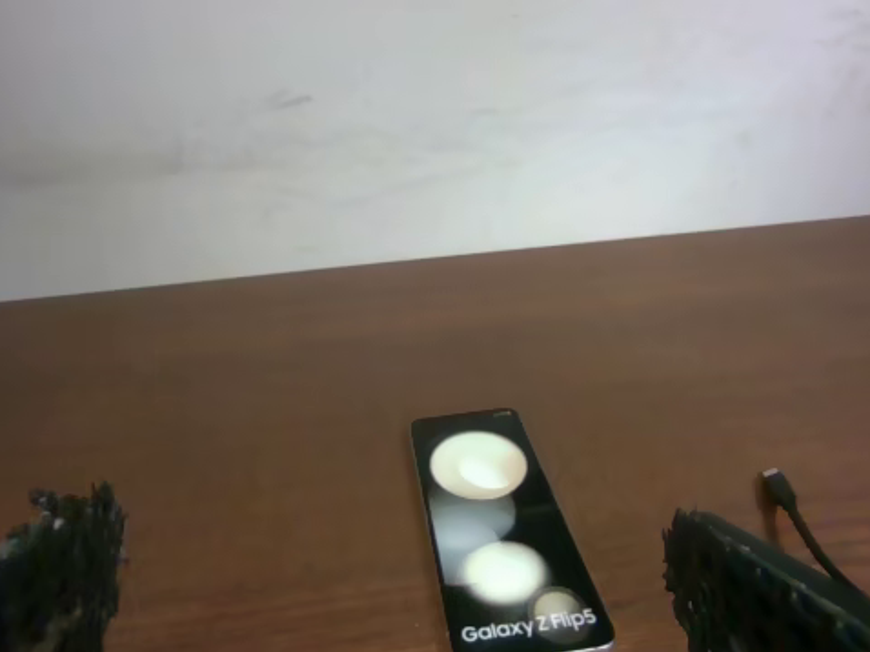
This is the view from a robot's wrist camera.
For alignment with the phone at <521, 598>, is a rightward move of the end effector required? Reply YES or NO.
YES
